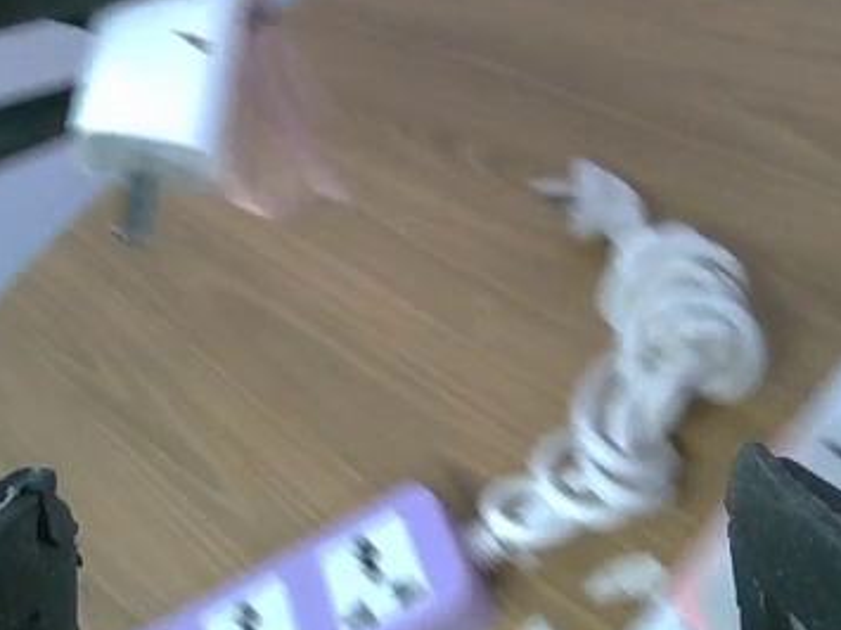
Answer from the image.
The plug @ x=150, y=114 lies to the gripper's left.
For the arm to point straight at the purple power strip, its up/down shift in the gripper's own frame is 19.0 centimetres down.
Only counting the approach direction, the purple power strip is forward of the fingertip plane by 15.4 centimetres.
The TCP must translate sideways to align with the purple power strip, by 0.6 centimetres left.
